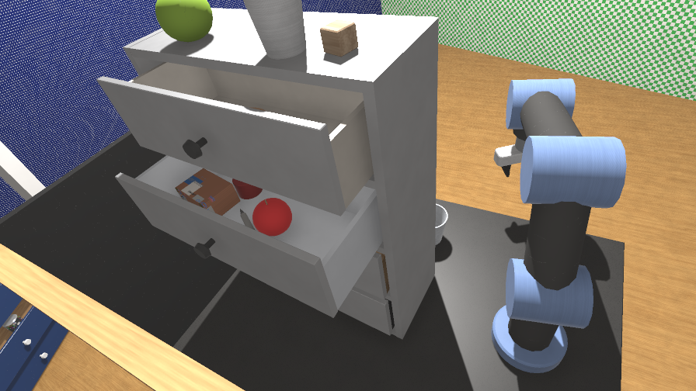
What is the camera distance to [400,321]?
0.740 metres

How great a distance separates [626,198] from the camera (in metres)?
2.100

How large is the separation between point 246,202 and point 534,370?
0.638 m

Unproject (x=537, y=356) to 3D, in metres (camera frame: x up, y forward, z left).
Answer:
(-0.304, 0.696, -0.359)

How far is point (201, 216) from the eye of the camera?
0.527 m

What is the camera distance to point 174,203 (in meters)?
0.556

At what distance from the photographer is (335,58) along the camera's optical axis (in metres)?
0.446

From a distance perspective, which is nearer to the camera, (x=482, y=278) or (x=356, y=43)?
(x=356, y=43)

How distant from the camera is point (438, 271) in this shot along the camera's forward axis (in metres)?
0.902

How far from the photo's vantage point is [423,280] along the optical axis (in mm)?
815

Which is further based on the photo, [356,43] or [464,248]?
[464,248]

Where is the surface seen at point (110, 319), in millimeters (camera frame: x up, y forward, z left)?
(-75, 222, 143)

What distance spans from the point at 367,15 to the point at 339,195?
0.941 feet

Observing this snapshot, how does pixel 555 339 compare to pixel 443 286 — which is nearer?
pixel 555 339

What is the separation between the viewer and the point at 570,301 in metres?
0.576

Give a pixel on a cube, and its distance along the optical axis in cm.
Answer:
[339, 37], 43.0 cm

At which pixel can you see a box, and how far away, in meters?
(209,192), 0.688 meters

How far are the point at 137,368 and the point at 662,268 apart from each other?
226.9cm

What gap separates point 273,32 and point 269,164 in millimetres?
159
